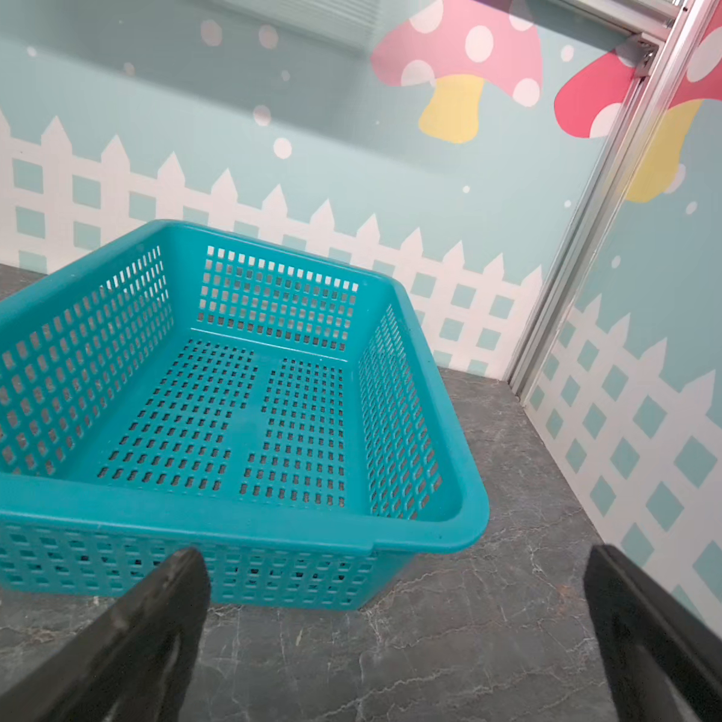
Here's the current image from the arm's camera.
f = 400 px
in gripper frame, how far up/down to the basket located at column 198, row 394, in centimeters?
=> Down 11.2 centimeters
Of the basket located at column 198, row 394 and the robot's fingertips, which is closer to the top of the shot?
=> The basket located at column 198, row 394
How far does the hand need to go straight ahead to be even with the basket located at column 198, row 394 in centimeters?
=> Roughly 24.2 centimeters
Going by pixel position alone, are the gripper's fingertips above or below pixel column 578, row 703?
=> Above
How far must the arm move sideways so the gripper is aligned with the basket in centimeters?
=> Left 17.1 centimeters
